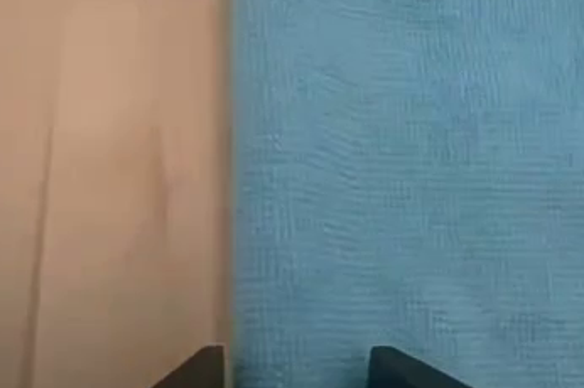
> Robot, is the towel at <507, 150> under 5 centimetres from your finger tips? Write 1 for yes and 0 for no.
0
